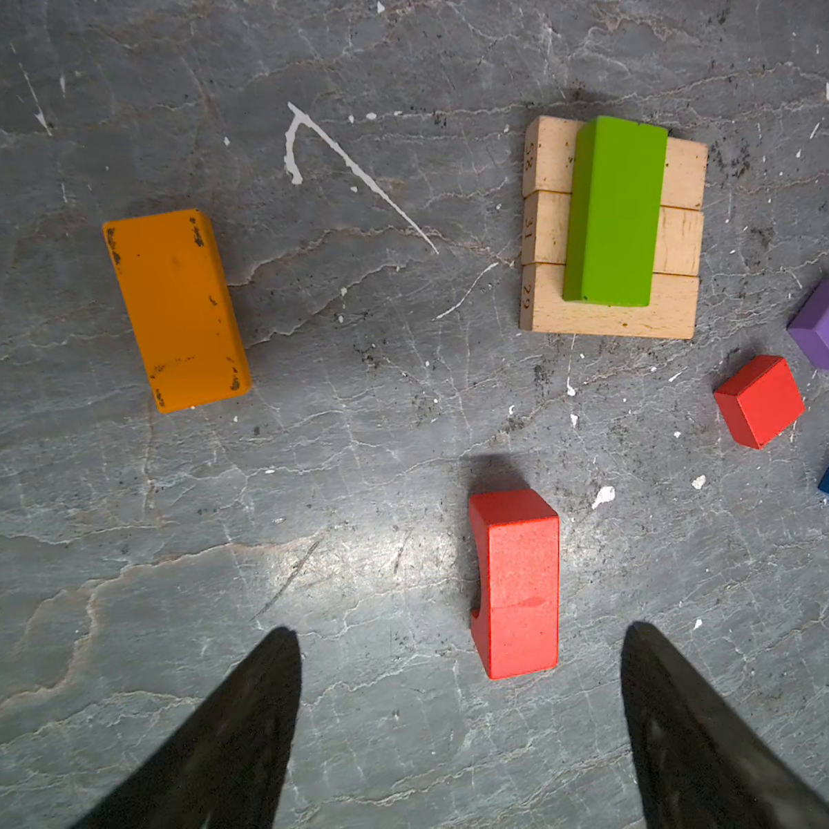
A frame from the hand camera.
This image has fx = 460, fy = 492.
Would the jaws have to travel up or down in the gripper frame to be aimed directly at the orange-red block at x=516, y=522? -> down
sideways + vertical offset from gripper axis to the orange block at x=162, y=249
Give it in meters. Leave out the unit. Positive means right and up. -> -0.095, 0.059
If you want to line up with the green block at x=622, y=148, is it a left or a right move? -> right
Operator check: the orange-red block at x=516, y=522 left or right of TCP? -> right
